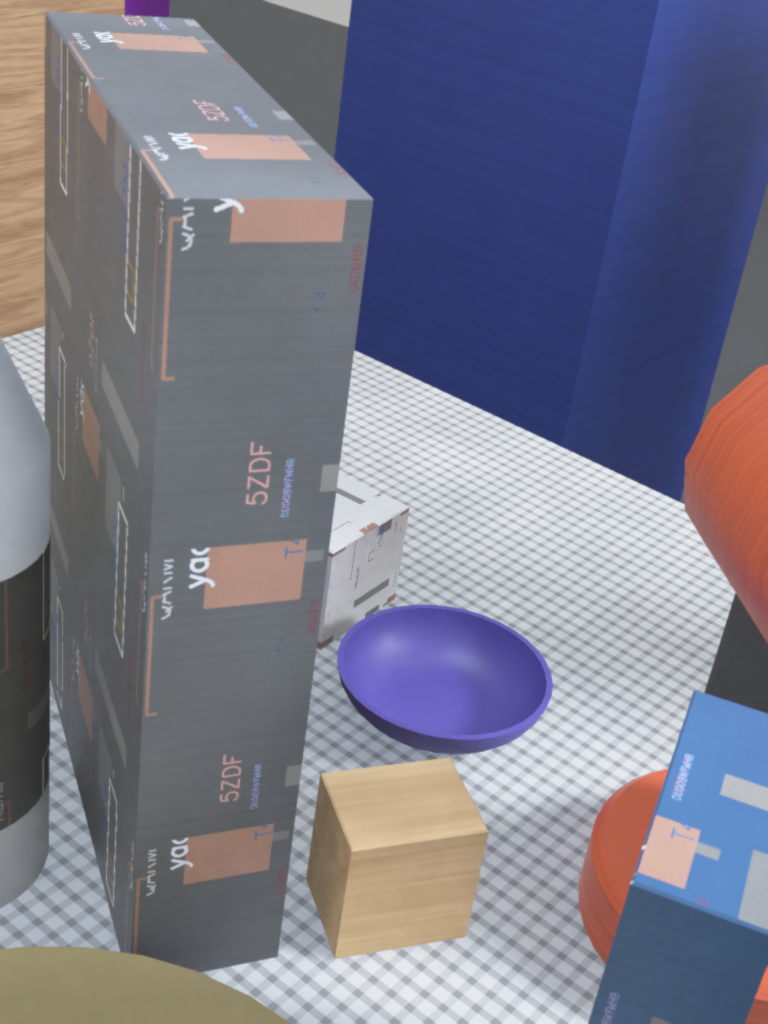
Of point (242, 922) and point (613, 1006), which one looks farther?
point (242, 922)

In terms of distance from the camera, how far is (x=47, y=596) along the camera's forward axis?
0.486 m

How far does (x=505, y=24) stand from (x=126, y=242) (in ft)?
4.567

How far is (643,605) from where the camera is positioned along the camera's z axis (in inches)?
30.14

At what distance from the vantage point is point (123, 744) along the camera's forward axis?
1.554 ft

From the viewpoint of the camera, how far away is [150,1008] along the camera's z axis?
475mm

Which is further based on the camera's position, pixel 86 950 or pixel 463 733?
pixel 463 733

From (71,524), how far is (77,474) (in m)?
0.032

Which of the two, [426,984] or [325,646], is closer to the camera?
[426,984]

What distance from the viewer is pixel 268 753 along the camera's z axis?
465mm

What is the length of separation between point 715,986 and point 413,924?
7.90 inches

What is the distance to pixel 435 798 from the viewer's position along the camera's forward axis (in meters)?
0.525

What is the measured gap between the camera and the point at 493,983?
0.526 m

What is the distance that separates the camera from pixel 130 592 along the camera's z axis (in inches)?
17.31

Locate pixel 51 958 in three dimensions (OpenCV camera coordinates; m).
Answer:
(-0.116, 0.156, 0.482)

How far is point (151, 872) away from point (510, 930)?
15.6 centimetres

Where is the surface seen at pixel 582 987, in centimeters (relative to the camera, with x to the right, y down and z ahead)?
(7.6, 18.3, 53.0)
